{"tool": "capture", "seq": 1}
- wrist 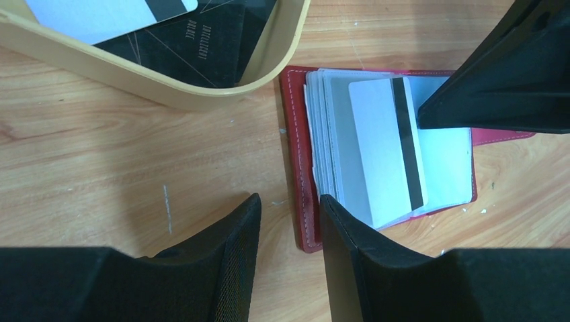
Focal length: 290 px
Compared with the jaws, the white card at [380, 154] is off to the right.
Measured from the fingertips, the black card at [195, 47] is 8.3 centimeters away.
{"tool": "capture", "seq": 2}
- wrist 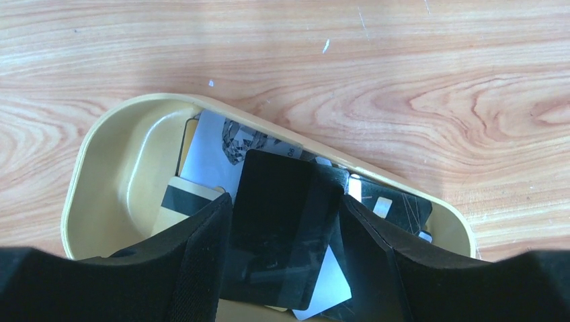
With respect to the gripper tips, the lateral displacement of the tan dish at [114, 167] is 9.3 centimeters left.
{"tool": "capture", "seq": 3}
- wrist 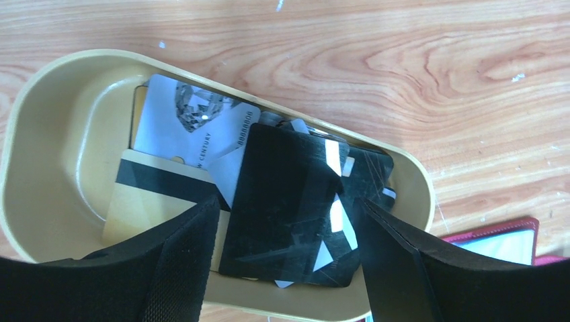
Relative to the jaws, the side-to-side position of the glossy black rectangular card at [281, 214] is 0.3 centimeters left.
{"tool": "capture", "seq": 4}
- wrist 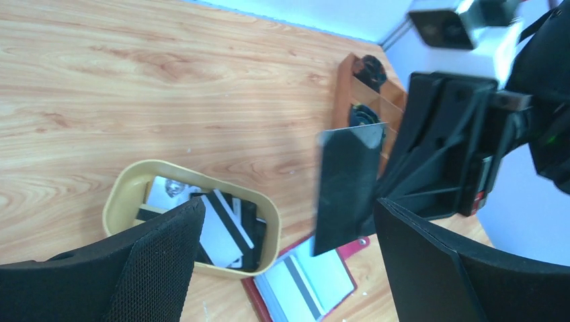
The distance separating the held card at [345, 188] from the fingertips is 5.0 centimeters.
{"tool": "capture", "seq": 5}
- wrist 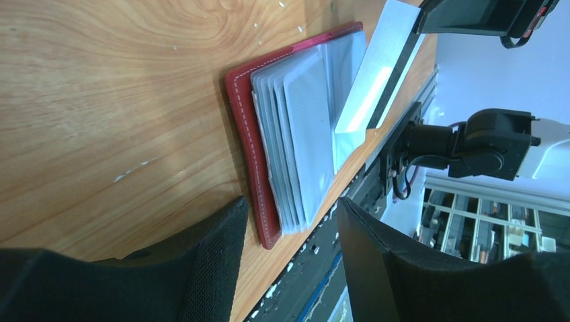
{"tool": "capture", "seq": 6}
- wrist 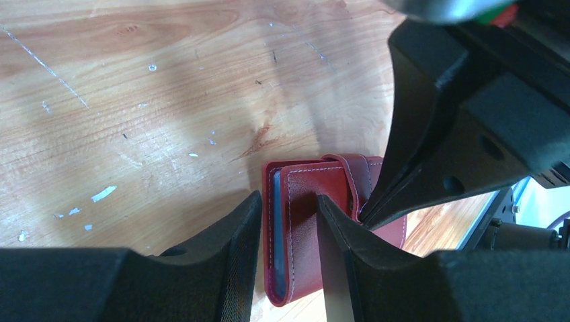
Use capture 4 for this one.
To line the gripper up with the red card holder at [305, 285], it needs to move 2.0 centimeters right.
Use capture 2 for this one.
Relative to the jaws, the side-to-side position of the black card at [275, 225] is 0.7 centimeters left.
